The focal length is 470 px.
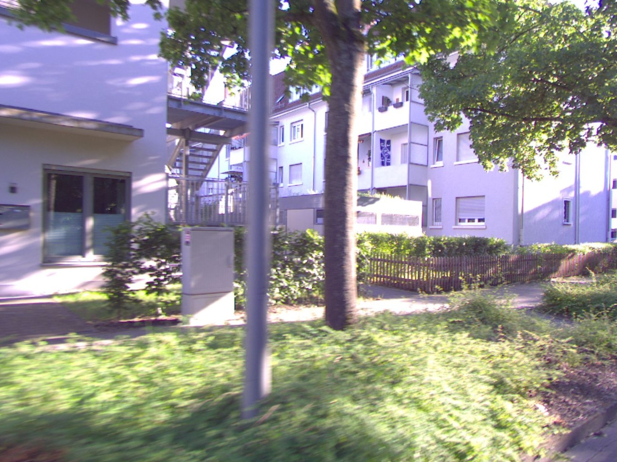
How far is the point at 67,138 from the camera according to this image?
9758mm

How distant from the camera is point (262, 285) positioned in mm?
8853

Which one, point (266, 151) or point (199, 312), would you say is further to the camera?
point (199, 312)

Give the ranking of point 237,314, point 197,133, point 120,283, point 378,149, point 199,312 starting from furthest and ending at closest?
point 378,149 > point 197,133 > point 120,283 > point 237,314 > point 199,312

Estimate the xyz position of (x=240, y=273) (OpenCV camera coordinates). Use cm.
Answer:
(-119, 72, 829)

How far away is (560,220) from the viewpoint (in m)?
23.1

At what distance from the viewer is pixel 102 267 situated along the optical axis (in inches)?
270

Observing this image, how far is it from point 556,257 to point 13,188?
50.2 feet

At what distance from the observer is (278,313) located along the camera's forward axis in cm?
800

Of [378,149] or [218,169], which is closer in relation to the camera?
[378,149]

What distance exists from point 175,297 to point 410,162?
60.4 feet

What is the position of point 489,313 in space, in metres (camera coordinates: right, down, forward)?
(2.71, 1.19, 6.97)

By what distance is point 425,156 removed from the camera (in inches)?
965

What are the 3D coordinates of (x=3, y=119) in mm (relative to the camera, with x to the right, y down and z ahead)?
(-5651, -1995, 8883)

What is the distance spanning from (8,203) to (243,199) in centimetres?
627

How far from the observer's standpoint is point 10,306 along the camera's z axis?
25.5ft

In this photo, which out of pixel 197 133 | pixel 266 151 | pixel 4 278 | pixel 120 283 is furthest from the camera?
pixel 197 133

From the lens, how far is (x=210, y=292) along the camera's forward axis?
7.25 m

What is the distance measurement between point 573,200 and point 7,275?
81.1 feet

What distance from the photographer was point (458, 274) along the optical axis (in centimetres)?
1192

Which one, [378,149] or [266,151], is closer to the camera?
[266,151]

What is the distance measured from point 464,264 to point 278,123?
34.4 ft

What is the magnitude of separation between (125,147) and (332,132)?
24.4 ft
